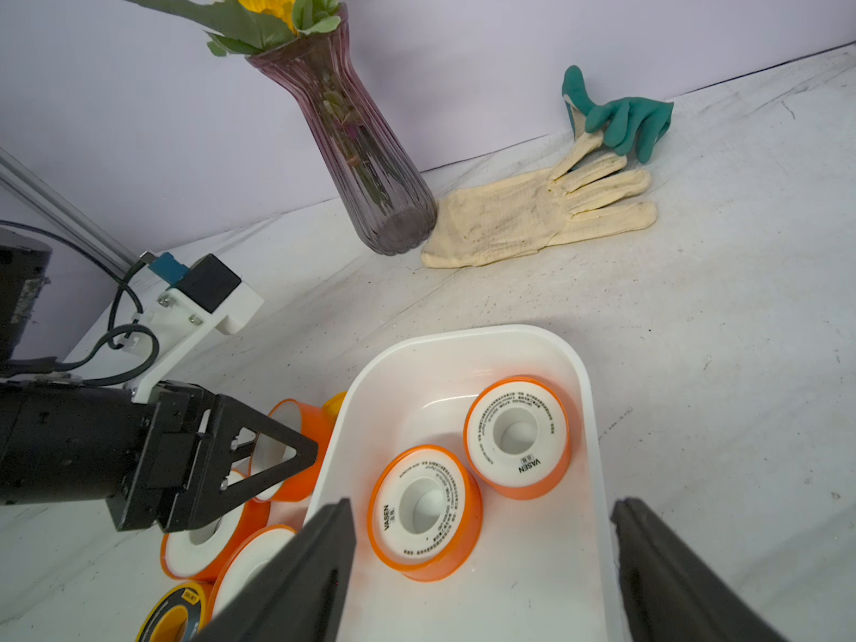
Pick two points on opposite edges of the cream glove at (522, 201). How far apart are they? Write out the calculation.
Real span ≈ 23.4 cm
Edge pixels: (437, 221), (648, 173)
Apparent span = √((648 - 437)² + (221 - 173)²) = 216 px
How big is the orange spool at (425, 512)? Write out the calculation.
Real span ≈ 7.5 cm
Edge pixels: (376, 484), (476, 541)
Apparent span = √((476 - 376)² + (541 - 484)²) = 115 px
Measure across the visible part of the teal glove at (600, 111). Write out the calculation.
Real span ≈ 11.9 cm
Edge pixels: (564, 97), (662, 136)
Apparent span = √((662 - 564)² + (136 - 97)²) = 105 px
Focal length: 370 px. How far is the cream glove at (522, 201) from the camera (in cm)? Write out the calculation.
Depth = focal length · real span / apparent span = 370 · 23.4 / 216 = 40.1 cm
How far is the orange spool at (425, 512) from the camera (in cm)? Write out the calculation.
Depth = focal length · real span / apparent span = 370 · 7.5 / 115 = 24.1 cm
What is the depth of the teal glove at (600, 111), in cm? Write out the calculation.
Depth = focal length · real span / apparent span = 370 · 11.9 / 105 = 41.9 cm
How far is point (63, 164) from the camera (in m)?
0.566
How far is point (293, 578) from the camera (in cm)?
7.1
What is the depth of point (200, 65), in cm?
46.3
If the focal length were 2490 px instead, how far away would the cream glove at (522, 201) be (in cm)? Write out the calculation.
Depth = focal length · real span / apparent span = 2490 · 23.4 / 216 = 269.8 cm
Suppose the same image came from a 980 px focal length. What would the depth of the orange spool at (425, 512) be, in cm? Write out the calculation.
Depth = focal length · real span / apparent span = 980 · 7.5 / 115 = 63.9 cm
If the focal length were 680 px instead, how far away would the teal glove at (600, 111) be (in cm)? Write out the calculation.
Depth = focal length · real span / apparent span = 680 · 11.9 / 105 = 77.1 cm
